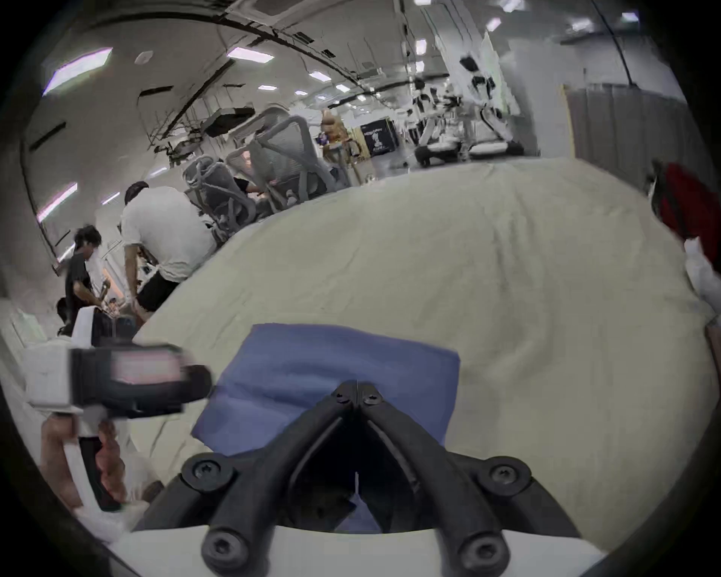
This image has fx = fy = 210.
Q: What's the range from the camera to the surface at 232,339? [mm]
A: 319 mm
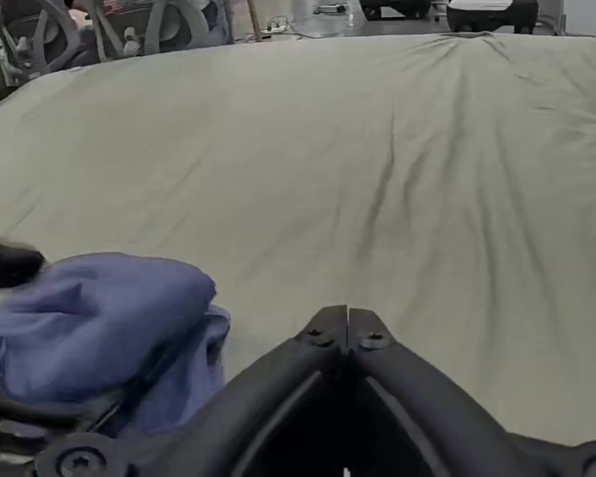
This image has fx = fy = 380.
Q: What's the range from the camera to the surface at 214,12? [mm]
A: 1287 mm
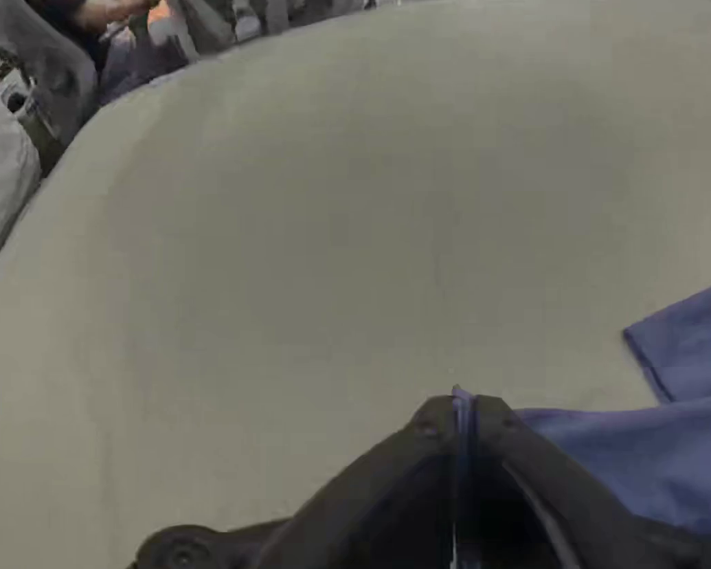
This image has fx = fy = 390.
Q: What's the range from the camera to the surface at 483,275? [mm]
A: 250 mm
